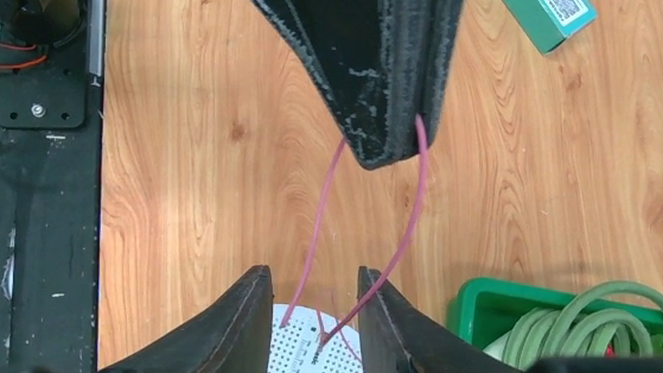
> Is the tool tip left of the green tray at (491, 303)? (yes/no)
Yes.
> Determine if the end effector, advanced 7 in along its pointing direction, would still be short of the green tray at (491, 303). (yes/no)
No.
